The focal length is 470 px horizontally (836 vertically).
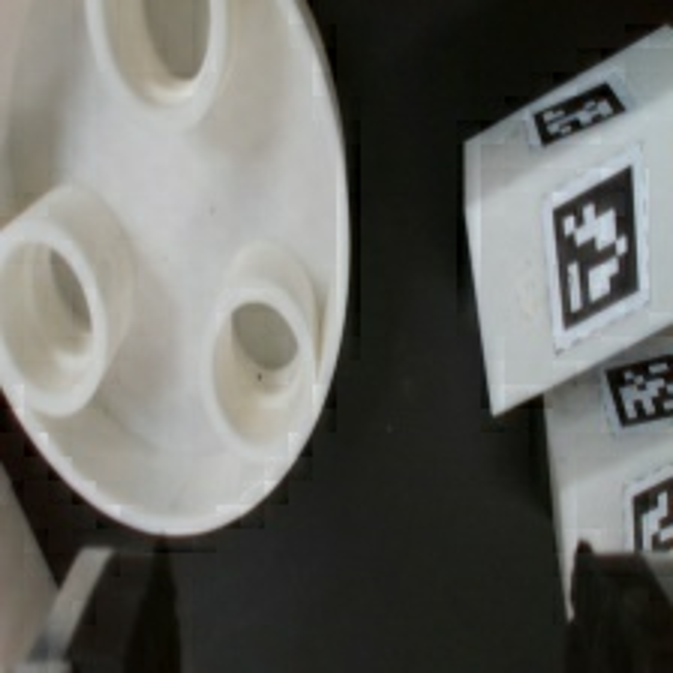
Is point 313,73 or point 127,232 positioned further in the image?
point 127,232

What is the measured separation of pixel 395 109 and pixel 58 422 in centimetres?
11.4

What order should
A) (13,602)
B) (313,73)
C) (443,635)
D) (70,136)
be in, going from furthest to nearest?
(443,635) > (13,602) > (70,136) > (313,73)

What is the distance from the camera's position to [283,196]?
5.61 inches

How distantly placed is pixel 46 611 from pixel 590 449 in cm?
19.1

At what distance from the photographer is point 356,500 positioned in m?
0.178

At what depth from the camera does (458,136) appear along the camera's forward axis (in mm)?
149

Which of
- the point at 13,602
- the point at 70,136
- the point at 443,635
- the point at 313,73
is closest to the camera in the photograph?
the point at 313,73

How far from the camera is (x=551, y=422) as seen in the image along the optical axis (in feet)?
0.511

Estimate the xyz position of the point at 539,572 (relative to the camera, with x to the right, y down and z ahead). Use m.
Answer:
(0.078, 0.053, 0.188)

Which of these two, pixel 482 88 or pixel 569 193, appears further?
pixel 482 88

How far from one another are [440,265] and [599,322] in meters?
0.049

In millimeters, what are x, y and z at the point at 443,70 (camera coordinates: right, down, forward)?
(31, -45, 144)

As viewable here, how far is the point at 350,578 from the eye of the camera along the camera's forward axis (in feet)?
0.610

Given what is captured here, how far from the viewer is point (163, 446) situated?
0.160 metres

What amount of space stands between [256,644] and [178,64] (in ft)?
0.416

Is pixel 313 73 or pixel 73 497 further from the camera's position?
pixel 73 497

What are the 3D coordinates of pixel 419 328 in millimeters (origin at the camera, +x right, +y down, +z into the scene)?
(27, 0, 163)

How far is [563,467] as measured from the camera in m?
0.144

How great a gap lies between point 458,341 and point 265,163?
7.4 centimetres

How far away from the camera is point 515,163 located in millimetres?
126

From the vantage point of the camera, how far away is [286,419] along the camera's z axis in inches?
5.55

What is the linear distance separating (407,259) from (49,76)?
0.110m
